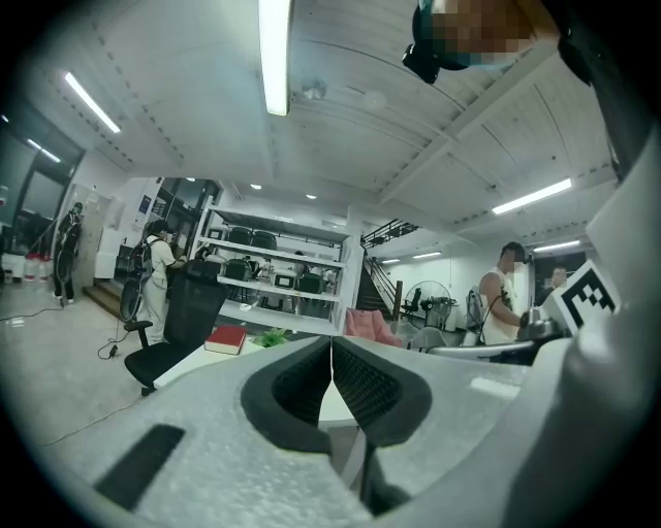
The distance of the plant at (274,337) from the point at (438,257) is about 562.8 centimeters.
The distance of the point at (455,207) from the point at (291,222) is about 307.2 centimeters.
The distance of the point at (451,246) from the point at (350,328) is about 442.0 centimeters.
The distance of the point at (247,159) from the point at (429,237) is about 480.3 centimeters.
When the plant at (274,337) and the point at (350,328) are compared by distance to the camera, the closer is the plant at (274,337).
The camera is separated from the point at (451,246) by 421.3 centimeters.
